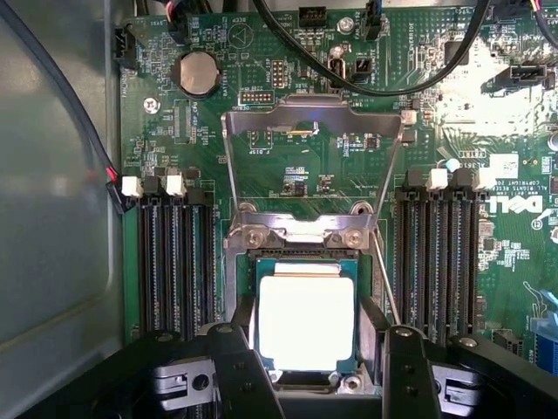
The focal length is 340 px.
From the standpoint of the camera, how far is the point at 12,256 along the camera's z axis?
4.27 inches

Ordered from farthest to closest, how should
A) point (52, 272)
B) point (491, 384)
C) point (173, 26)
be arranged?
point (173, 26)
point (52, 272)
point (491, 384)

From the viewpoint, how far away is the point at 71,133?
0.14 m

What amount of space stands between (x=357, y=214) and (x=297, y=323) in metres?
0.06

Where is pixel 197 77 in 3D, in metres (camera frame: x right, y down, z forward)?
(-0.039, -0.065, 0.163)

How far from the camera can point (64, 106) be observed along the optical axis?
0.437 ft

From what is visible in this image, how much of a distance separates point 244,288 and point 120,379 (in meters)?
0.09

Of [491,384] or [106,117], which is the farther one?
[106,117]

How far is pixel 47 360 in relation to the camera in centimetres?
12.5

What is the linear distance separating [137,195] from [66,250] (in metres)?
0.04

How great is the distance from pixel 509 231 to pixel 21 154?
203 millimetres

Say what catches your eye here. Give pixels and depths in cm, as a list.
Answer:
- socket [240,288]: 16.9 cm
- cpu [305,319]: 14.6 cm

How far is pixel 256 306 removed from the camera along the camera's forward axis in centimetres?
14.9

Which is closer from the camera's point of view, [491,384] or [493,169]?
[491,384]

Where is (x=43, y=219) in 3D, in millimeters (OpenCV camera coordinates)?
(-84, 2, 122)

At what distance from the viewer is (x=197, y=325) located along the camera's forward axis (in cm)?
17.0

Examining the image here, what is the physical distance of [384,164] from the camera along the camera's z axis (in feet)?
0.54

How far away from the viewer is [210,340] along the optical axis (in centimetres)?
10.2
